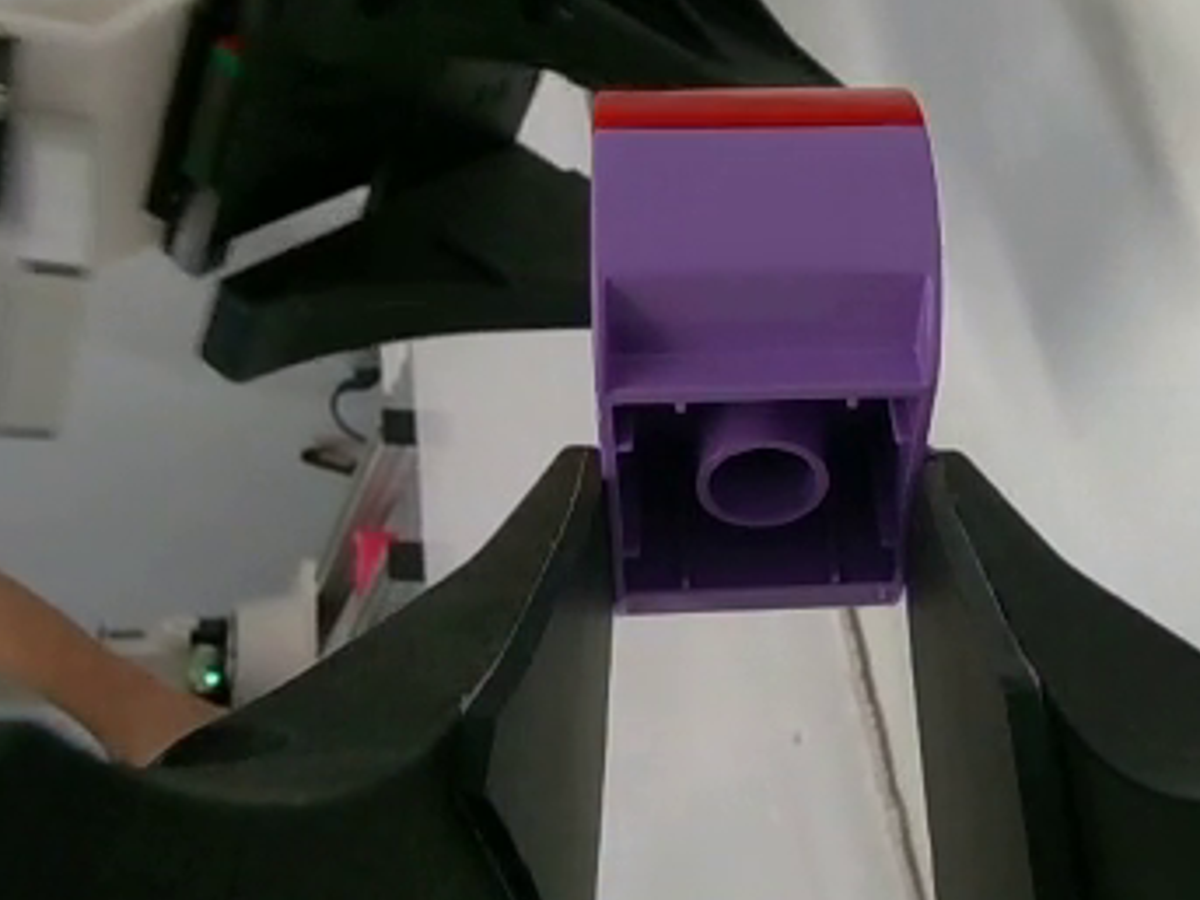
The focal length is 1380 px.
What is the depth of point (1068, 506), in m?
0.365
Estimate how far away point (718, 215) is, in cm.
12.4
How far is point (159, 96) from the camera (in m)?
0.234
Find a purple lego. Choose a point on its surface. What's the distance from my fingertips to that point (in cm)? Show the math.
Where the fingertips would meet: pixel (762, 491), depth: about 14.9 cm
Purple lego: pixel (767, 222), depth: about 12.4 cm
Forward = object depth - fingertip depth = 12.4 - 14.9 = -2.5 cm
Right of the fingertips: about 0.1 cm
Down from the fingertips: about -2.8 cm
Distance = sqrt(forward^2 + right^2 + down^2) = sqrt((-2.5)^2 + 0.1^2 + (-2.8)^2) = 3.8 cm
